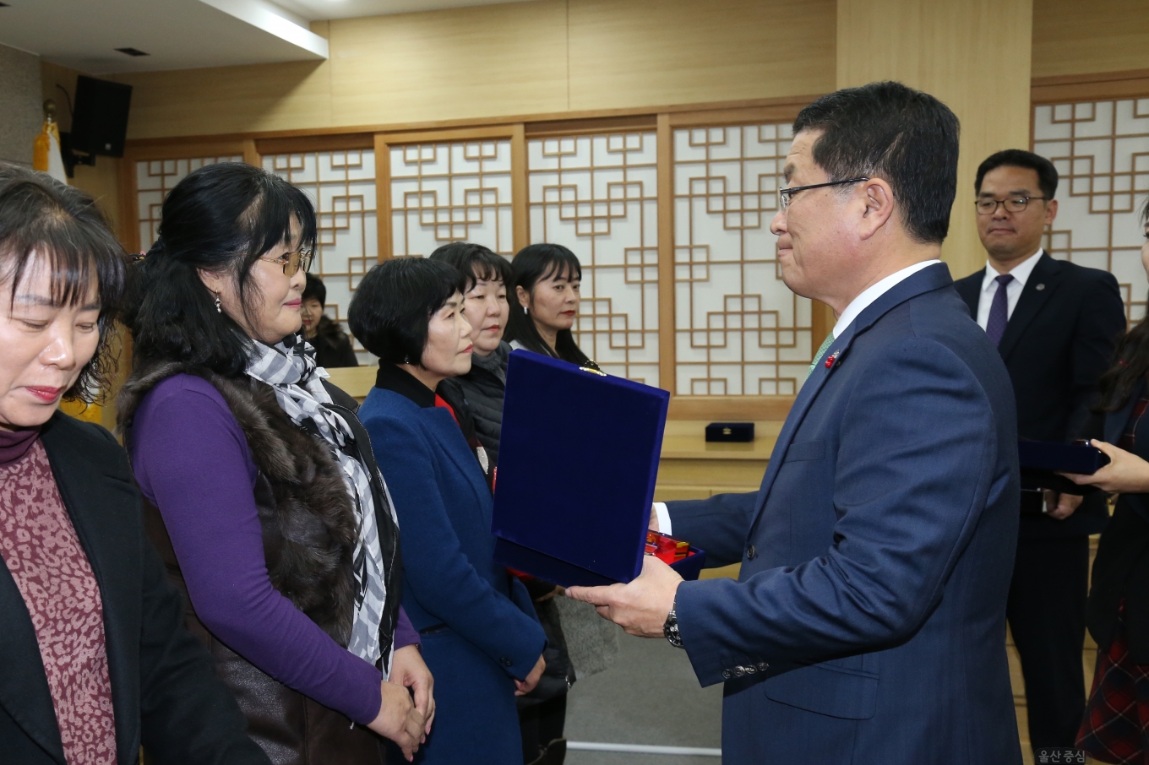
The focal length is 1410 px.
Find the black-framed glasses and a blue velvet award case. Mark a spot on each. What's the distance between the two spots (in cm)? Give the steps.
Black-framed glasses: pixel (815, 186), depth ~ 176.2 cm
Blue velvet award case: pixel (576, 473), depth ~ 173.4 cm
Gap across the image ~ 47.0 cm
Depth gap = 176.2 - 173.4 = 2.8 cm
Distance = sqrt(gap across the image**2 + depth gap**2) = sqrt(47.0**2 + 2.8**2) = 47.1 cm
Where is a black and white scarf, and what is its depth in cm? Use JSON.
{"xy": [337, 434], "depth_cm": 197.4}
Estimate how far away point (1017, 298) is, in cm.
306.1
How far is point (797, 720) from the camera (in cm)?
171.9
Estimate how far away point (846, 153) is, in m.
1.745
